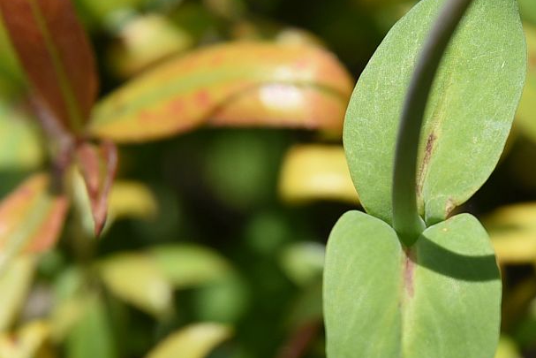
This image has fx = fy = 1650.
As the crow flies, point (x=240, y=300) to the orange-tinted leaf @ (x=230, y=92) is 0.053m.
Point (x=254, y=154) has a depth from the camera of 0.247m.
The depth of the orange-tinted leaf @ (x=230, y=92) is 0.186m.
Out of point (x=240, y=300) and the pair of opposite leaf @ (x=448, y=268), closest to the camera is the pair of opposite leaf @ (x=448, y=268).
The distance from the camera to the green leaf @ (x=409, y=339) is 0.145m.
